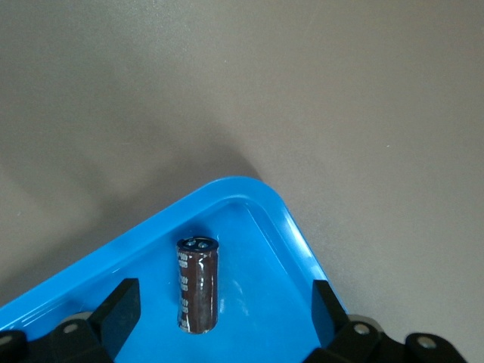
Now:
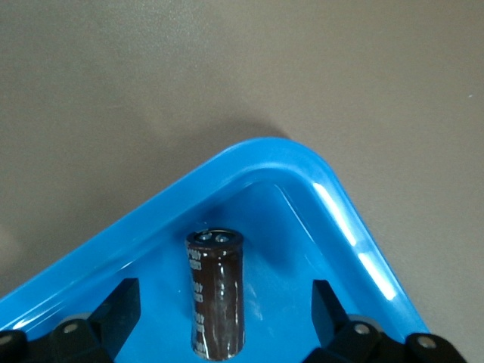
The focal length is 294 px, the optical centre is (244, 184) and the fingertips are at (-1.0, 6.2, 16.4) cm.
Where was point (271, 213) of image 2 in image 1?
[242, 227]
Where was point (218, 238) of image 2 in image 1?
[200, 245]
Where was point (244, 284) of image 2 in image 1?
[218, 278]
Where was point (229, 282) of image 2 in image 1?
[207, 277]
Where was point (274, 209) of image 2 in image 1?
[244, 224]
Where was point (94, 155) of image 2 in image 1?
[107, 178]
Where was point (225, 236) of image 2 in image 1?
[206, 243]
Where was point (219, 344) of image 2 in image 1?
[198, 321]
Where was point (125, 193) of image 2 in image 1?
[130, 208]
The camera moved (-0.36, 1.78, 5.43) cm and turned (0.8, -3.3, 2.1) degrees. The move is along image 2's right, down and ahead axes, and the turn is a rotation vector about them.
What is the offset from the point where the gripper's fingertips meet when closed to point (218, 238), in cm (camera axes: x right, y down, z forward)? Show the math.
Same point in image 1: (200, 245)
Lens distortion: small
With the camera's turn undone = (200, 245) rotated by (-0.8, 3.3, -2.1) degrees = (219, 250)
Shift in y = 250 - 238 = 12 px
Pixels from centre = 250 - 184 = 66 px
Depth = (focal length * move down - pixels from centre * move ahead) / shift = (294 * 1.78 - 66 * 5.43) / 12 = (523.32 - 358.38) / 12 = 164.94 / 12 = 13.7 cm
Right of the camera = (x - centre x) * depth / focal length = (218 - 244) * 13.7 / 294 = -1.2 cm
Down from the camera = (y - centre y) * depth / focal length = (238 - 184) * 13.7 / 294 = 2.5 cm
From the fingertips = (right, down, depth) - fingertips = (-1.2, 2.5, 13.7) - (-1.0, 6.2, 16.4) = (-0.2, -3.7, -2.7) cm
Would closing now pinch that exact spot? no
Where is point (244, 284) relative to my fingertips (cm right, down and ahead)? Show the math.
Same point in image 1: (218, 278)
Lens distortion: small
With the camera's turn undone = (218, 278) rotated by (-0.8, 3.3, -2.1) degrees = (238, 283)
Shift in x = 238 - 244 = -6 px, too small to triangulate
Estimated depth ~ 17.0 cm
Right of the camera = (x - centre x) * depth / focal length = (244 - 244) * 17.0 / 294 = 0.0 cm
Down from the camera = (y - centre y) * depth / focal length = (284 - 184) * 17.0 / 294 = 5.8 cm
From the fingertips = (right, down, depth) - fingertips = (0.0, 5.8, 17.0) - (-1.0, 6.2, 16.4) = (1.0, -0.4, 0.6) cm
Would closing now pinch that exact spot? maybe
